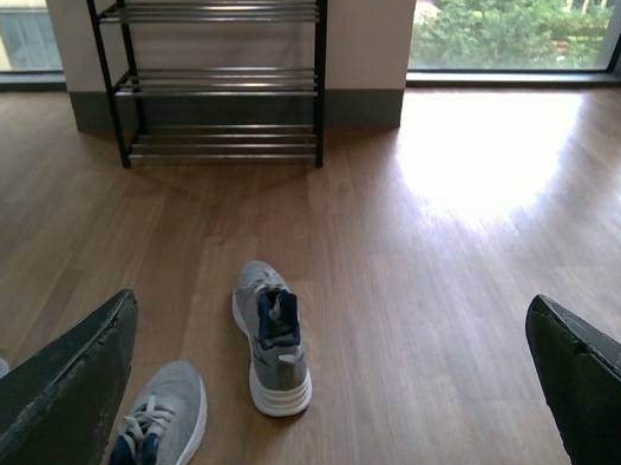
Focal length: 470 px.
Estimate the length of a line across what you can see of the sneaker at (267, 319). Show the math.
Physical span ~ 22.8 cm
Edge pixels: (257, 261), (284, 416)
Span in the image = sqrt((284 - 257)**2 + (416 - 261)**2) = 157 px
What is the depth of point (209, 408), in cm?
62.3
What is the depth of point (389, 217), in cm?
96.9
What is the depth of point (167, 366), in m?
0.611
